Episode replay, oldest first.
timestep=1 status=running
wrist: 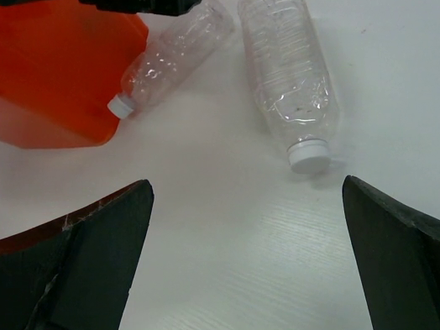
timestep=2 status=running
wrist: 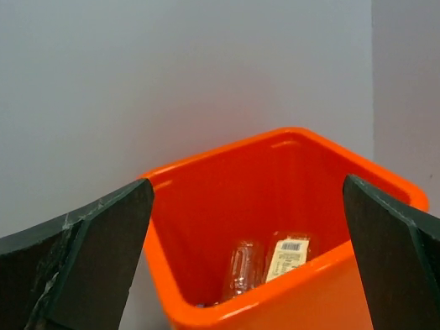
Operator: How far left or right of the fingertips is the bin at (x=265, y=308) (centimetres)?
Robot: Right: 1.1 centimeters
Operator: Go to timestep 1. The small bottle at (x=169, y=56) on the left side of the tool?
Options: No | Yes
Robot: Yes
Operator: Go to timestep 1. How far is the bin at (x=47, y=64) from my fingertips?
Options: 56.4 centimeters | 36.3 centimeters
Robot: 36.3 centimeters
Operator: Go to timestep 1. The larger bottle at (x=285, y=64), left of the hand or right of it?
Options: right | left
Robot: right
